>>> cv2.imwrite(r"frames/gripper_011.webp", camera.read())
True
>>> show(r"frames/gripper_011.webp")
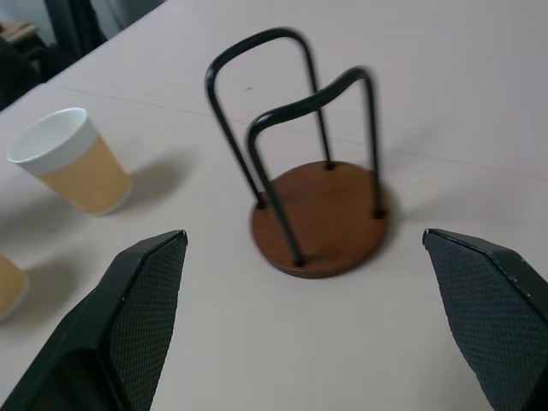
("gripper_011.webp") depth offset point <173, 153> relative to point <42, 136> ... 55 mm.
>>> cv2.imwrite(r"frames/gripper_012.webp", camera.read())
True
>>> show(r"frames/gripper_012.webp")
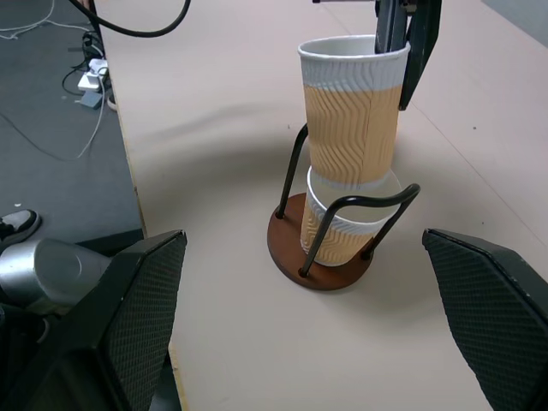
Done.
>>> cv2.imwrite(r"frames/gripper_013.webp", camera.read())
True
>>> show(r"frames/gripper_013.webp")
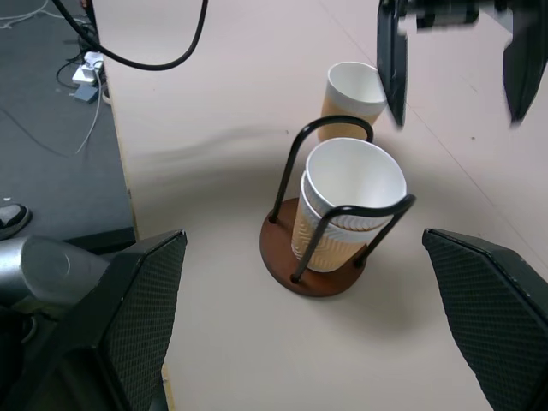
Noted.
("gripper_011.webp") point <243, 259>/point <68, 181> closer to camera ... Point <243, 259>.
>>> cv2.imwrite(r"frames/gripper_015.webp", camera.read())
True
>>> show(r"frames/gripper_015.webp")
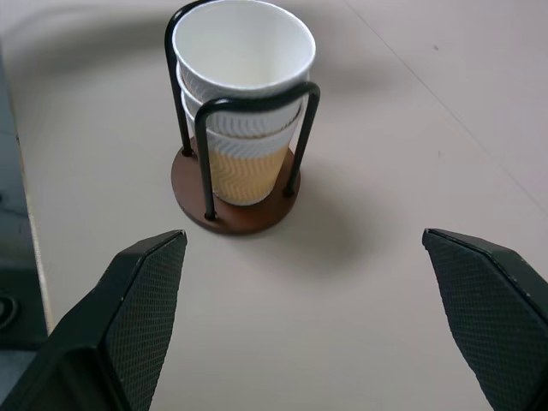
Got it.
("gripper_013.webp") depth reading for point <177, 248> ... 96 mm.
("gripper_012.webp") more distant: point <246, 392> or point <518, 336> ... Point <246, 392>.
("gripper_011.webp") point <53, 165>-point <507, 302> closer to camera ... Point <507, 302>.
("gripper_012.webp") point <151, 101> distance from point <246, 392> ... 346 mm.
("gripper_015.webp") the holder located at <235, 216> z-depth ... 256 mm.
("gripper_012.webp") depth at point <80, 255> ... 448 mm.
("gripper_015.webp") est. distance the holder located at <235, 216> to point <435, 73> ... 294 mm.
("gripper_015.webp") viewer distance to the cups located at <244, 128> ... 174 mm.
